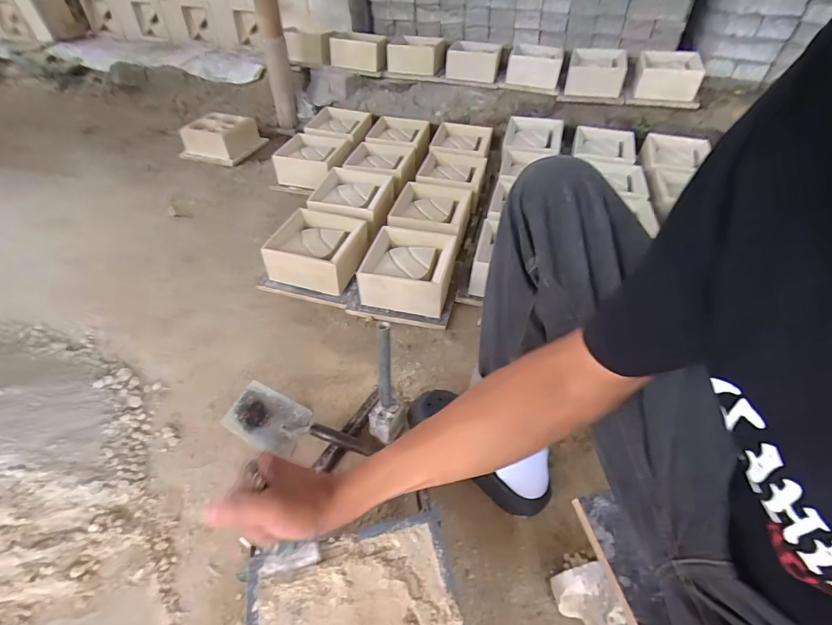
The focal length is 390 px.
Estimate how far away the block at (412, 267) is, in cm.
102.8
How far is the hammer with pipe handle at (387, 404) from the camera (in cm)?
66.9
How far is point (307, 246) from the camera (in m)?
1.012
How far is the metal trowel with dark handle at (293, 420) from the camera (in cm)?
72.5
